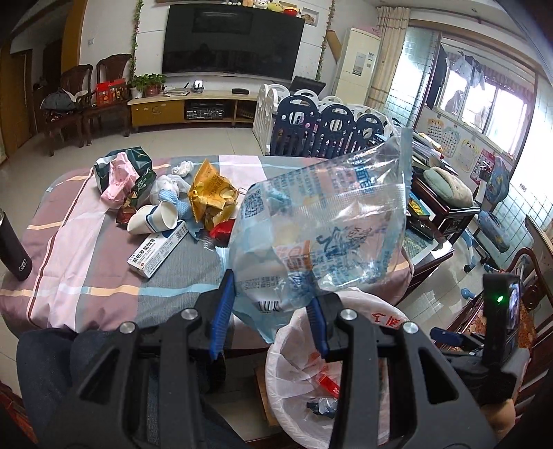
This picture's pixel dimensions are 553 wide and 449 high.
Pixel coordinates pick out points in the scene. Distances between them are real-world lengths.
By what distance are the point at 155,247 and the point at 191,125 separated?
235.4cm

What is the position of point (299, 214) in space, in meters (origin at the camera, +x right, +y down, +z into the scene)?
(0.015, -0.003, 0.097)

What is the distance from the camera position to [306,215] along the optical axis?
0.315 ft

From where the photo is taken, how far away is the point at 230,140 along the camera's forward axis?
2037 mm

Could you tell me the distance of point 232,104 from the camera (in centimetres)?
214.3

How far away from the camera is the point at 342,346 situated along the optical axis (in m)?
0.062

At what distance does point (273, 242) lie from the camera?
0.098 m

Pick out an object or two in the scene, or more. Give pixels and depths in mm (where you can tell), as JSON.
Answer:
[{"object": "bin", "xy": [294, 349]}, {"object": "yellow bag", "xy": [211, 186], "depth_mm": 400}, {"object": "striped tablecloth", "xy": [86, 262]}, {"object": "black bottle", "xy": [12, 249]}]

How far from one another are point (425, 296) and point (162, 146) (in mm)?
2392

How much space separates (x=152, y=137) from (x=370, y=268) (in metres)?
2.396

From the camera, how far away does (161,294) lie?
288mm

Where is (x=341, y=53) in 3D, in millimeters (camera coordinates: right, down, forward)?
(1002, -2281, 2058)

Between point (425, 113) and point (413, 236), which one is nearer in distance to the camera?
point (413, 236)

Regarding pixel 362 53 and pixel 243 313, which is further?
pixel 362 53

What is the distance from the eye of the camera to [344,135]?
1755 mm

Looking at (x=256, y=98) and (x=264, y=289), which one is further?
(x=256, y=98)

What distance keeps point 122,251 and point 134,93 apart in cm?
237.3

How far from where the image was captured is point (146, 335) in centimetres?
6.5
